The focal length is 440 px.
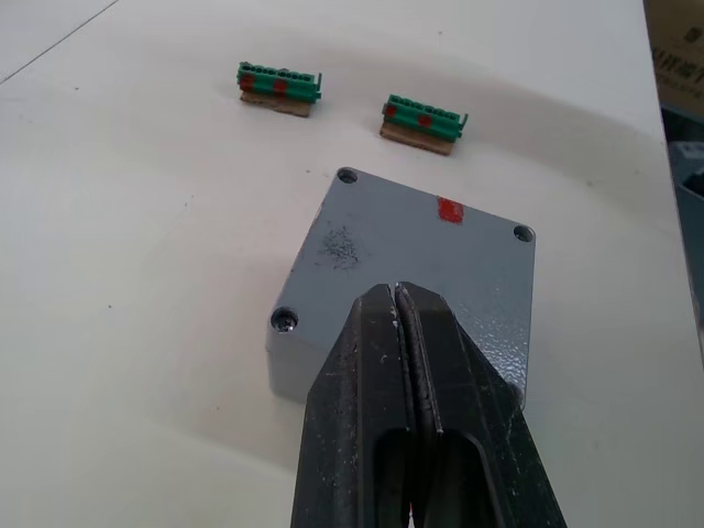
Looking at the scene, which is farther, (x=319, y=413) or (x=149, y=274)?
(x=149, y=274)

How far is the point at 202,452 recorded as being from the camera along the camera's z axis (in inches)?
5.84

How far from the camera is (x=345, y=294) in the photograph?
0.128m

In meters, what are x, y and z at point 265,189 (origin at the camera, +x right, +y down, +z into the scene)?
(-0.044, -0.037, 0.218)

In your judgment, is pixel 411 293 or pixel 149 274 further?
pixel 149 274

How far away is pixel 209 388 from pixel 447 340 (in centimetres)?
11.6

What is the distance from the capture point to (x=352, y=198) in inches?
5.87

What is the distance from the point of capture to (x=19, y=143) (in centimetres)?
21.2

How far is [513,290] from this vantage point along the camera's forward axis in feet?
0.453

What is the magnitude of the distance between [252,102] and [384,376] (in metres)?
0.225

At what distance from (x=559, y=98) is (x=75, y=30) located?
32.6 centimetres

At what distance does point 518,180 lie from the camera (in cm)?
25.4

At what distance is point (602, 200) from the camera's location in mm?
256

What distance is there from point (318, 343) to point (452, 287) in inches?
1.82

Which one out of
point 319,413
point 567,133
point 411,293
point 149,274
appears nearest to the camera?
point 319,413

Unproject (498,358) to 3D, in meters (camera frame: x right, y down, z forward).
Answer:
(0.042, 0.028, 0.125)

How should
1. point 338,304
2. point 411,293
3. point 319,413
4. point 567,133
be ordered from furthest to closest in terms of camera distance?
1. point 567,133
2. point 338,304
3. point 411,293
4. point 319,413

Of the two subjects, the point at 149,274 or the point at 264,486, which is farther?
the point at 149,274

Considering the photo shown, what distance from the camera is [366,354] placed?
6.6cm

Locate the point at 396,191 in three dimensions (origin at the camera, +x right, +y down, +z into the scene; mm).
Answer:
(15, -25, 154)

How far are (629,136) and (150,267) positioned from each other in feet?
1.035

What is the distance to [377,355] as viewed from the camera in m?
0.066

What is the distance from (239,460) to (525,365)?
0.100m
